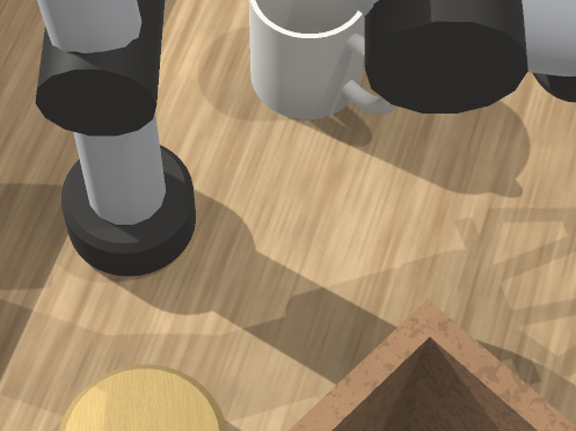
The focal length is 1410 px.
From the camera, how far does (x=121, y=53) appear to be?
2.030 ft

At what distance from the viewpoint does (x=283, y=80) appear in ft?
2.614

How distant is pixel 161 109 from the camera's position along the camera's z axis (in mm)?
829

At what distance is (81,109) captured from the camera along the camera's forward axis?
0.638m

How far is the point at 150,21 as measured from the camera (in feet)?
2.098

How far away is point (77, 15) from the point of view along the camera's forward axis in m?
0.592

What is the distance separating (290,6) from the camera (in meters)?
0.833

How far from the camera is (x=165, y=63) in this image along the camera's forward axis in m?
0.846

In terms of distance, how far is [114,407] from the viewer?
0.701m
